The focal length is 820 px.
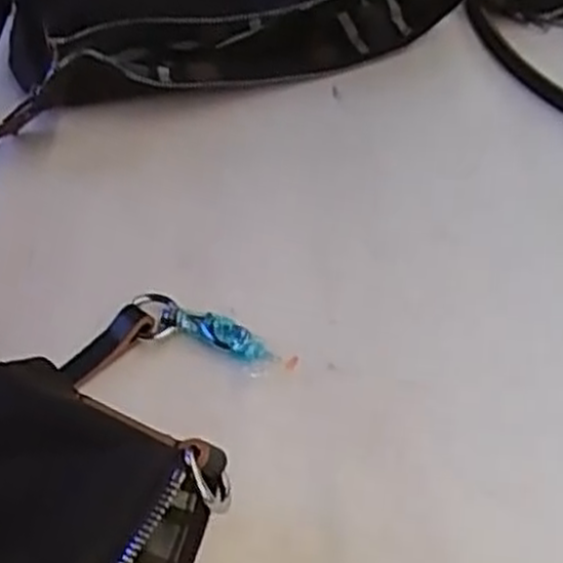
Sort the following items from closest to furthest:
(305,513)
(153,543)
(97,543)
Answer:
(97,543) → (153,543) → (305,513)

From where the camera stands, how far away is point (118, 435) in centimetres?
24.6

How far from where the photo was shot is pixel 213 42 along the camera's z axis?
418mm

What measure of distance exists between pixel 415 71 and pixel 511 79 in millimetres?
48

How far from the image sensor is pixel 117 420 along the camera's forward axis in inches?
9.82

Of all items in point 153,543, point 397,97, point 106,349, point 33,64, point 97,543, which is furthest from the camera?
point 397,97

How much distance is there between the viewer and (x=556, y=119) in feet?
1.33

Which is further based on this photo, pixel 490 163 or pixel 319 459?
pixel 490 163

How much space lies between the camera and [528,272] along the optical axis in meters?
0.35

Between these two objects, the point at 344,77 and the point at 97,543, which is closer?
the point at 97,543

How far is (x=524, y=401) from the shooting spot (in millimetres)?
312

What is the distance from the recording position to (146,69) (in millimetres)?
399

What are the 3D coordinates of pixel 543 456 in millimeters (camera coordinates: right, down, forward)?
(92, 62, 296)

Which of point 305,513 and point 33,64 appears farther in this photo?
point 33,64

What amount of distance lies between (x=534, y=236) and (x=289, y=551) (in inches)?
7.01

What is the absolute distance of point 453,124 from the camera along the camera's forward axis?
0.42m

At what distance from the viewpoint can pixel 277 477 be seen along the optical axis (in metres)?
0.29

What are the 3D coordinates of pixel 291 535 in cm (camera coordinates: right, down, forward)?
(0.3, 8.6, 28.1)

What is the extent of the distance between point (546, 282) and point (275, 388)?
0.12m

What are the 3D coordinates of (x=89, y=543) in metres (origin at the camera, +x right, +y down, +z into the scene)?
(-0.054, 0.073, 0.228)

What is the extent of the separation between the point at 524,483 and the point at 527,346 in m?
0.06

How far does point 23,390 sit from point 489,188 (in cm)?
23.2

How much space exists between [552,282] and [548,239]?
26mm
